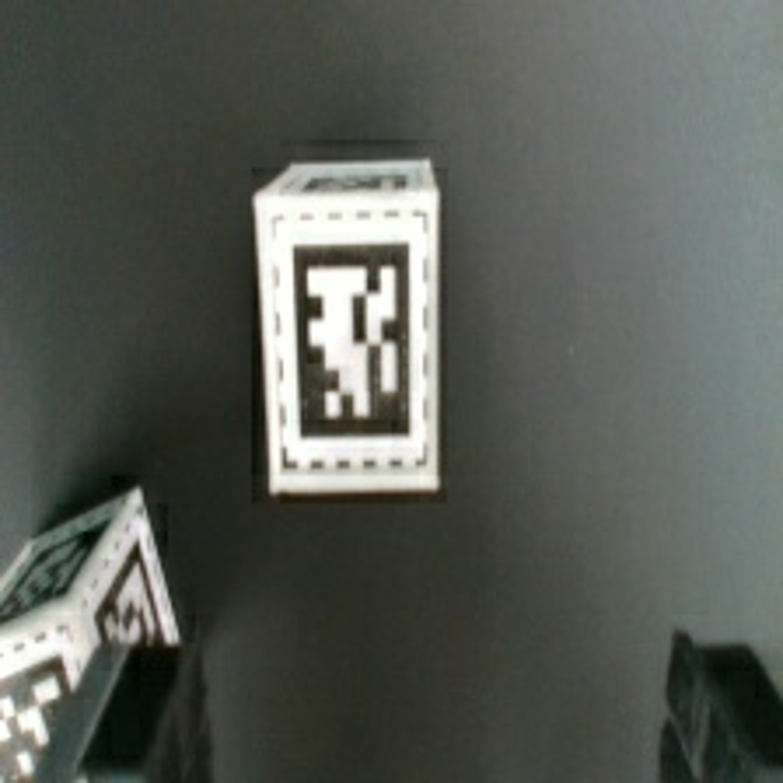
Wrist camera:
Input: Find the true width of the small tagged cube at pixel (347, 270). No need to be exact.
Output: That'd be about 3 cm.
